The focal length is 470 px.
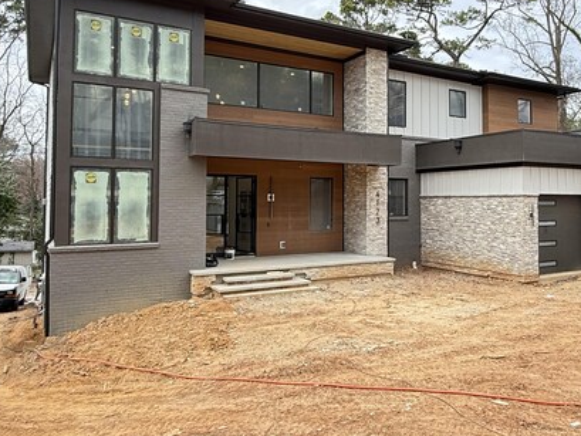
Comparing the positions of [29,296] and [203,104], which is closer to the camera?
[203,104]

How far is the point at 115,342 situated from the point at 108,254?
2.06 meters

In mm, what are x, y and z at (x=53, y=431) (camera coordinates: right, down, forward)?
(-2345, 2115, 5176)

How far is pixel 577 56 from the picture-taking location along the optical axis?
2388 centimetres

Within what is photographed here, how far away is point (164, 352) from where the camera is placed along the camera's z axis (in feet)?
24.2

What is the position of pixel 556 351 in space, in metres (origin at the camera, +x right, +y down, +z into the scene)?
(3.45, 1.73, 5.87)

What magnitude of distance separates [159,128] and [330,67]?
232 inches

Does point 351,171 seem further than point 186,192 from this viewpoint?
Yes

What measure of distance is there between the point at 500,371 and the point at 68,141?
8.26m

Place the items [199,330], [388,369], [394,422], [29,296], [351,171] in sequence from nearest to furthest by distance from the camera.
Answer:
[394,422], [388,369], [199,330], [351,171], [29,296]

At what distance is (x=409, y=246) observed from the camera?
13816 mm

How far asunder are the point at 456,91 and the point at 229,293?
1015 centimetres

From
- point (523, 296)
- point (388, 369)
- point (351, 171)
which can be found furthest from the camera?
point (351, 171)

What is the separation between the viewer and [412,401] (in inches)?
183

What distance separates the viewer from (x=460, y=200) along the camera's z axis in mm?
12544

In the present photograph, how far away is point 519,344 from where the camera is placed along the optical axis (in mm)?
6286

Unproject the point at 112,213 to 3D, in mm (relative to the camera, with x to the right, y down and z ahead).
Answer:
(-3391, -117, 9533)

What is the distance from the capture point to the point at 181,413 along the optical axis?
199 inches

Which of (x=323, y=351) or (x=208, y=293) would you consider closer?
(x=323, y=351)

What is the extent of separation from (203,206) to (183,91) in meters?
2.48

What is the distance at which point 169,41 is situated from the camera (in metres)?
9.92

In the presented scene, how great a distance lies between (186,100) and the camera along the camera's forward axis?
1012 centimetres

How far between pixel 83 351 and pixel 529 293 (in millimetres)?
8738
